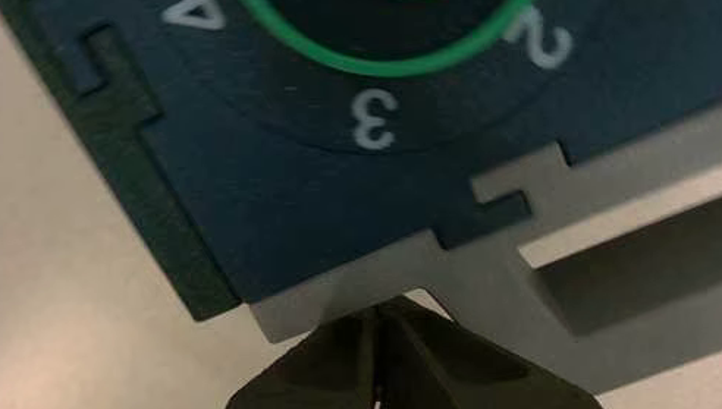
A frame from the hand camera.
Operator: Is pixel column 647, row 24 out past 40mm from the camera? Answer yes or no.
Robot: yes
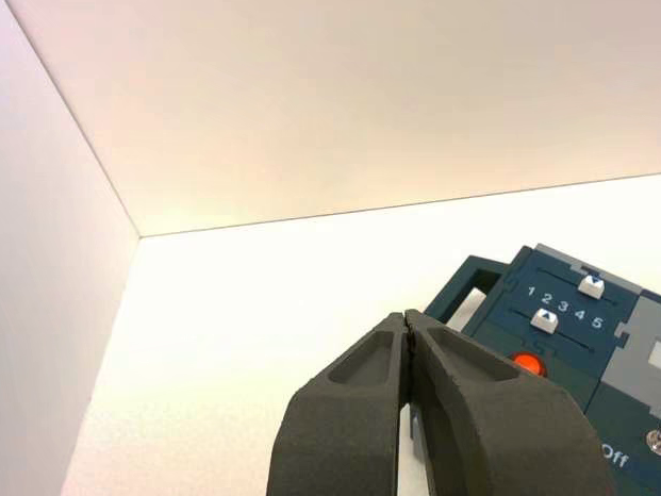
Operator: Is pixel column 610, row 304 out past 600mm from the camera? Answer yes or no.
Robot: no
